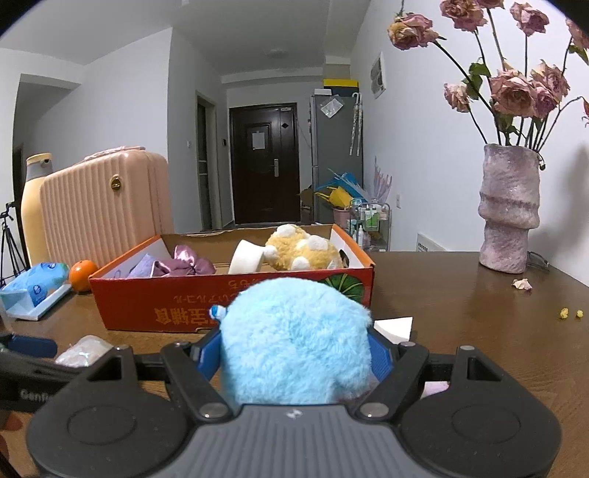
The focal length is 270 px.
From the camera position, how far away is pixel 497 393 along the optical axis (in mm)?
52

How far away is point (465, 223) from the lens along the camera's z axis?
2.967ft

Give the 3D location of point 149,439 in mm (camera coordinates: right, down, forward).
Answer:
(-30, 35, 41)

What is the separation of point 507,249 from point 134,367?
0.548 m

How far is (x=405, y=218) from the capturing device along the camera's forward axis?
1574 mm

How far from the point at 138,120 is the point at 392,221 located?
259.1 centimetres

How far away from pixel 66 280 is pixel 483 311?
659mm

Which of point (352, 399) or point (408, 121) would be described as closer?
point (352, 399)

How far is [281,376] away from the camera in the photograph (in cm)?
10.2

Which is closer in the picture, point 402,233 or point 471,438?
point 471,438

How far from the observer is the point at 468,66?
2.103ft

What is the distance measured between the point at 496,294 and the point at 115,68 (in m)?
3.592

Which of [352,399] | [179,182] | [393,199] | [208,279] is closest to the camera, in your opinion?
[352,399]

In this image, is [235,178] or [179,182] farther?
[235,178]

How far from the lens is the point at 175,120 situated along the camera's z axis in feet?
7.795

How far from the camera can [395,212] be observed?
1763mm

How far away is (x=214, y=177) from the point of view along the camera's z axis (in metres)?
3.755

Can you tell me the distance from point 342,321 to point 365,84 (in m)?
2.820

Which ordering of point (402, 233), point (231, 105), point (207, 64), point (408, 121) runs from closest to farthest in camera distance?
point (408, 121) → point (402, 233) → point (207, 64) → point (231, 105)

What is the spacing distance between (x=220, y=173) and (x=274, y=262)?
4.049 metres

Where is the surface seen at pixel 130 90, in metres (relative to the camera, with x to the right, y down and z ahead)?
(-1.736, -1.850, 2.052)

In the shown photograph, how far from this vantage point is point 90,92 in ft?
6.598

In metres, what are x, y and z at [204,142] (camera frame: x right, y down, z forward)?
(-1.312, -1.781, 3.514)
